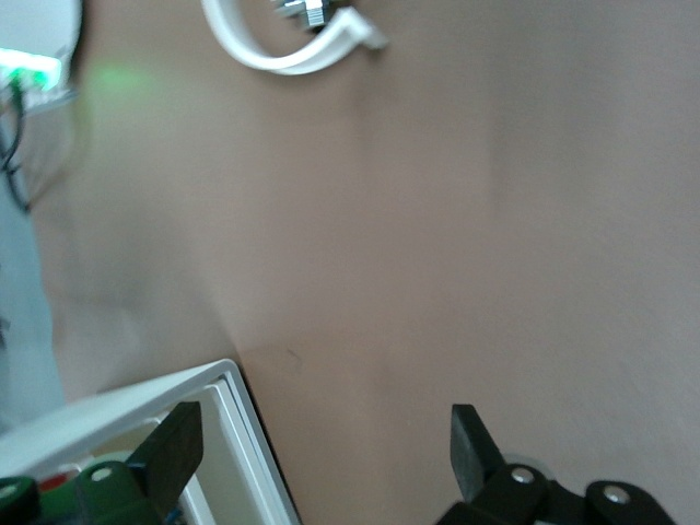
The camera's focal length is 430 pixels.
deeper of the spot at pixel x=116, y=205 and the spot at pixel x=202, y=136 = the spot at pixel x=116, y=205
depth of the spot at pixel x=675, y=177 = 22.3 cm
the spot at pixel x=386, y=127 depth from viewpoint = 30.3 cm
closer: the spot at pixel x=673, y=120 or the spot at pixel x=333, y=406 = the spot at pixel x=673, y=120
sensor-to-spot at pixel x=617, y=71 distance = 22.7 cm
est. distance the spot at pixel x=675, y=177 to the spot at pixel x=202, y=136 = 37.0 cm
